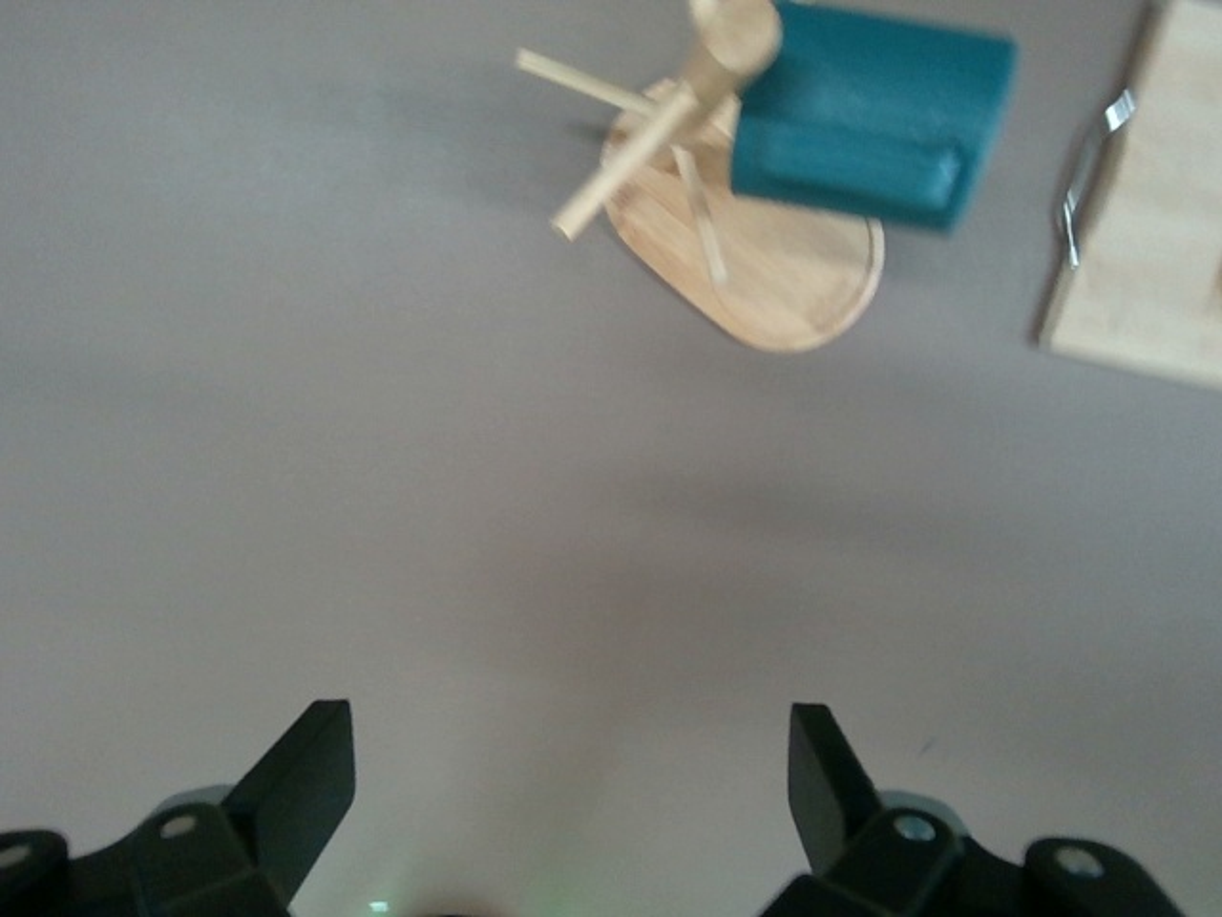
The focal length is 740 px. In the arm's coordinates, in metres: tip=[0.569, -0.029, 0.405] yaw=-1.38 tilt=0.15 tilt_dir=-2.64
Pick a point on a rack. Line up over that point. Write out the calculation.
Rack: at (772, 279)
Going straight down, the gripper lands at: (576, 423)
Error right in the picture ≈ 0.143 m
Error up in the picture ≈ 0.104 m
Picture right, in the arm's axes = (cos(yaw), sin(yaw)) = (cos(-1.38), sin(-1.38)) = (0.190, -0.982)
Picture up, in the arm's axes = (-sin(yaw), cos(yaw)) = (0.982, 0.190)
Move = error right * picture right + error up * picture up = 0.143 * (0.190, -0.982) + 0.104 * (0.982, 0.190) = (0.129, -0.121) m
Goal = tip + move = (0.569, -0.029) + (0.129, -0.121) = (0.698, -0.150) m
Distance to move = sqrt(0.129^2 + (-0.121)^2) = 0.177 m
Lined up before moving (within 0.02 m)? 0.177 >= 0.02, so no
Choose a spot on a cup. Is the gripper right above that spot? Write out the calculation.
Cup: at (869, 117)
Going straight down, the gripper lands at: (576, 423)
Error right in the picture ≈ 0.111 m
Error up in the picture ≈ 0.158 m
Picture right, in the arm's axes = (cos(yaw), sin(yaw)) = (cos(-1.38), sin(-1.38)) = (0.190, -0.982)
Picture up, in the arm's axes = (-sin(yaw), cos(yaw)) = (0.982, 0.190)
Move = error right * picture right + error up * picture up = 0.111 * (0.190, -0.982) + 0.158 * (0.982, 0.190) = (0.176, -0.079) m
Goal = tip + move = (0.569, -0.029) + (0.176, -0.079) = (0.745, -0.108) m
Distance to move = sqrt(0.176^2 + (-0.079)^2) = 0.193 m
Lined up (within 0.02 m)? 0.193 >= 0.02, so no
